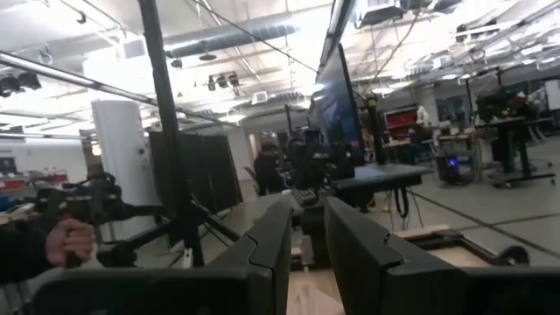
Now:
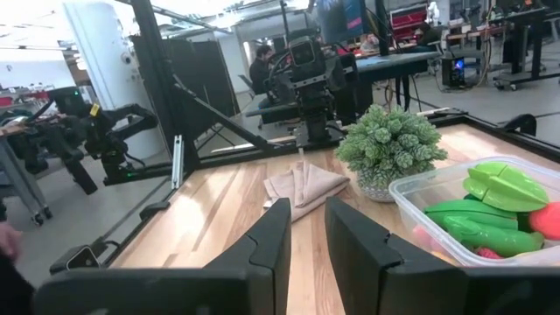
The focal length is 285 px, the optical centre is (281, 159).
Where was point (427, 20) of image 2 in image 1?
[418, 121]
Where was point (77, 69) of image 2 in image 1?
[91, 154]
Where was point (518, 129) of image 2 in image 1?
[512, 261]
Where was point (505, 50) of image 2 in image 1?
[493, 149]
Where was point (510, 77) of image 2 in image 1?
[504, 176]
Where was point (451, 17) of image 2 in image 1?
[440, 119]
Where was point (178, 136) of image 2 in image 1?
[188, 250]
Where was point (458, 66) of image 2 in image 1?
[453, 163]
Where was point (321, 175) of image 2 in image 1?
[326, 305]
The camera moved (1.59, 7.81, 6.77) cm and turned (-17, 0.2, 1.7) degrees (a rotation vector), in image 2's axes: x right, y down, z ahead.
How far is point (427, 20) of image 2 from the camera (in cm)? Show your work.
In image 1: (418, 121)
Lens distortion: small
Corrected for the turn = (418, 121) rotated by (17, -0.2, -1.7) degrees = (427, 24)
Parallax in y = 24 - 20 = 4 px, too small to triangulate
Depth: about 485.0 cm
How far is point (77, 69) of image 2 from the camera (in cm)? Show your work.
In image 1: (91, 154)
Lens distortion: small
Corrected for the turn = (91, 154) rotated by (17, -0.2, -1.7) degrees = (79, 72)
Parallax in y = 72 - 69 = 3 px, too small to triangulate
Depth: about 406.9 cm
